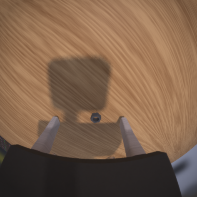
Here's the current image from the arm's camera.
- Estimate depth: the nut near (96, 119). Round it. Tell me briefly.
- Roughly 4 inches from the viewpoint.
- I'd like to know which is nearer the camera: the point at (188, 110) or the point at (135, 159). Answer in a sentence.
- The point at (135, 159) is the nearer one.
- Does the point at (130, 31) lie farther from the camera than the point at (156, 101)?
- Nope.
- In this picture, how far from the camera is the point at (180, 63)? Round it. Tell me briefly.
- Somewhere near 3 inches.
